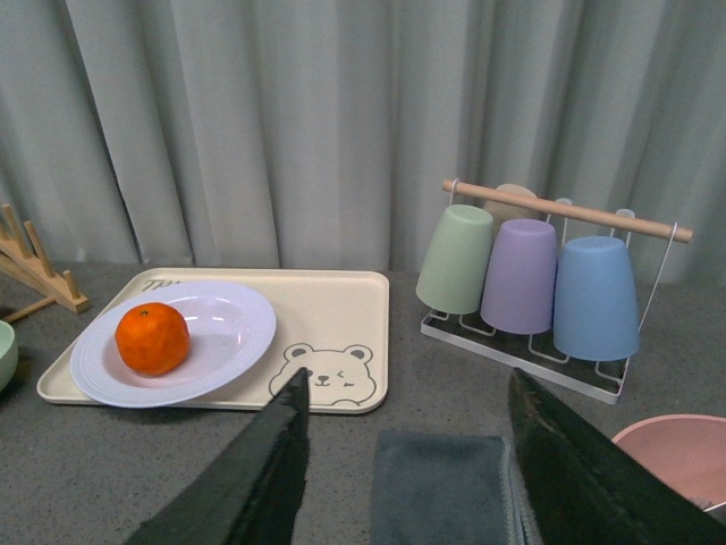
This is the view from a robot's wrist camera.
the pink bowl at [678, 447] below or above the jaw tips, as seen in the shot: below
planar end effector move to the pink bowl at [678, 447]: 22.5 centimetres right, 20.5 centimetres down
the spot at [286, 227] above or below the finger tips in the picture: above
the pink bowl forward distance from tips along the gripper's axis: 14.9 centimetres
